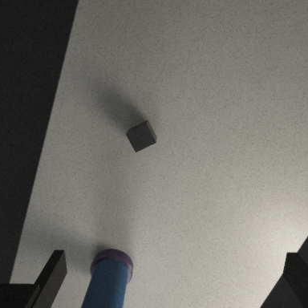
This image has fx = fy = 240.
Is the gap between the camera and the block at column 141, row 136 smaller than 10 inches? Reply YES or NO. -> NO
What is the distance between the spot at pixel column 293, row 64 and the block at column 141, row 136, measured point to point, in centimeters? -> 27.6 centimeters or so.
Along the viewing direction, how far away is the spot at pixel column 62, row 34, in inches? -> Its depth is about 47.0 inches.
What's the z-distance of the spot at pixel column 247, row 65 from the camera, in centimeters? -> Approximately 39.6 centimeters.
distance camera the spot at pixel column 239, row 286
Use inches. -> Roughly 20.9 inches from the viewpoint.
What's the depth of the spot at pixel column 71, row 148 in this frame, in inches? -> That's 17.6 inches.
